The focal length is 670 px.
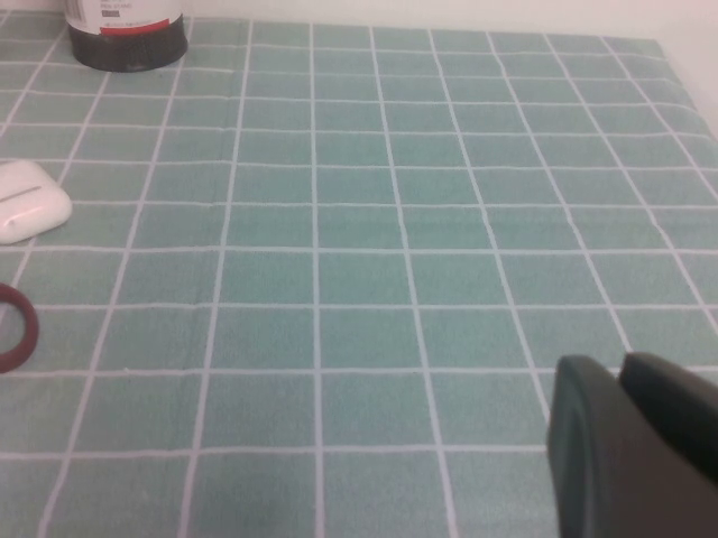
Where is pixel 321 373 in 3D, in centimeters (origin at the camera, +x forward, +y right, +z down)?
(28.9, -1.2, 4.2)

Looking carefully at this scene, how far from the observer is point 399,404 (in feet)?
0.921

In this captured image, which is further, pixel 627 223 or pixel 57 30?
pixel 57 30

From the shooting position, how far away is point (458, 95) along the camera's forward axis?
0.474 metres

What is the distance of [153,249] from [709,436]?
293 mm

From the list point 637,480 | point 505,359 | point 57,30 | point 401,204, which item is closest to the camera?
point 637,480

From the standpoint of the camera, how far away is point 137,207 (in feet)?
1.189

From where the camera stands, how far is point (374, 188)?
38.9 centimetres

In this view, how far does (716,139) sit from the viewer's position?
0.458m

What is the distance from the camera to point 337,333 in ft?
1.005

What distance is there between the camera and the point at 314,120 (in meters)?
0.438

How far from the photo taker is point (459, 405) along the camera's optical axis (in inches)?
11.13

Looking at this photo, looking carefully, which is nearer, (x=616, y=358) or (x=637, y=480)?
(x=637, y=480)

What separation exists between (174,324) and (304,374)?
65 millimetres

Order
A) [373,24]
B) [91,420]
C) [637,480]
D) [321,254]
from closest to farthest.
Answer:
[637,480] → [91,420] → [321,254] → [373,24]

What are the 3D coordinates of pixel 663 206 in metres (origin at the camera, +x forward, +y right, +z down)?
(0.395, 0.182, -0.041)

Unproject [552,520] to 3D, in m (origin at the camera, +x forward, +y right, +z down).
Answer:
(0.248, 0.074, 0.089)

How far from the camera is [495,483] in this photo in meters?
0.257

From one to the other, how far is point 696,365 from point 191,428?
224mm

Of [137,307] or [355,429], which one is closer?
[355,429]

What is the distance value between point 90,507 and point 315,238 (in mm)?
169

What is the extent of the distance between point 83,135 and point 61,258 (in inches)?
4.33

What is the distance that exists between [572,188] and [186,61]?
28.0 centimetres
